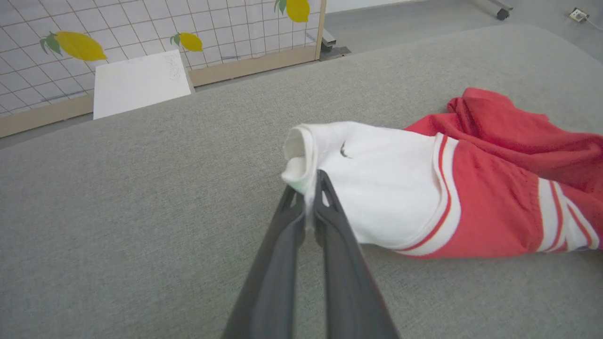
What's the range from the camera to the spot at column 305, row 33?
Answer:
Roughly 31.1 in from the viewpoint.
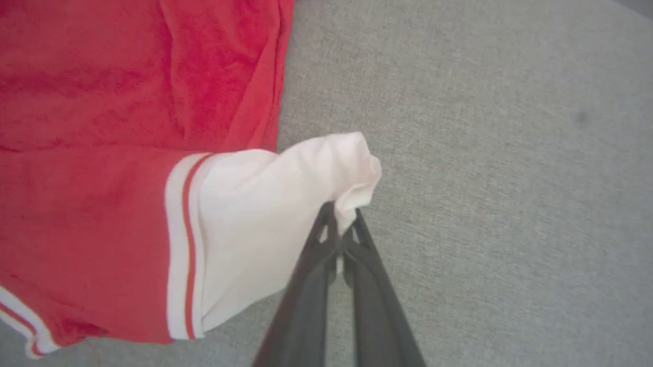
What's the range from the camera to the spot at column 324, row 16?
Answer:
Roughly 7.0 in from the viewpoint.
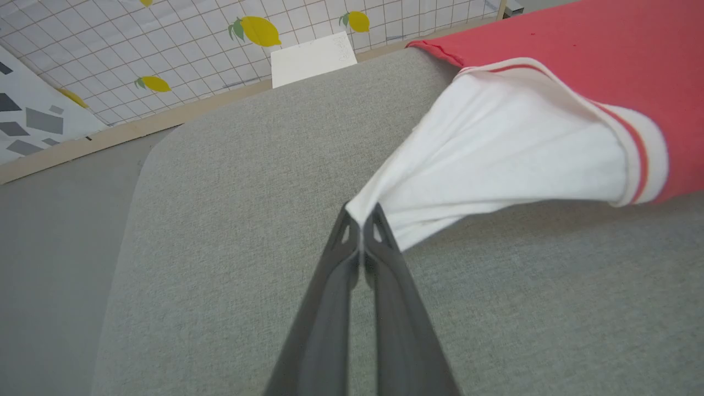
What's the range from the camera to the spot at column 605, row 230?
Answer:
Roughly 6.3 in from the viewpoint.
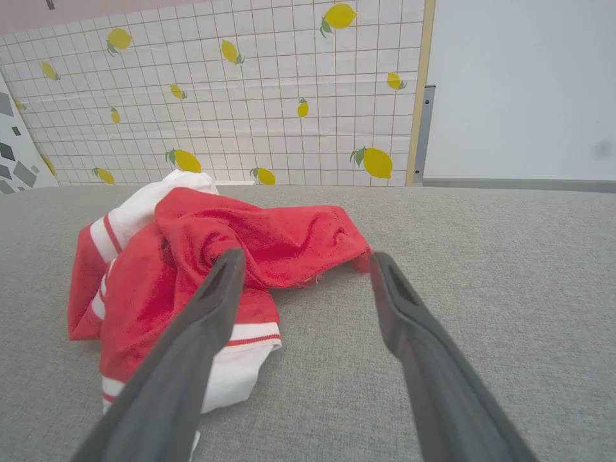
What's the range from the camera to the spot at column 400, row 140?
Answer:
Roughly 33.6 in from the viewpoint.
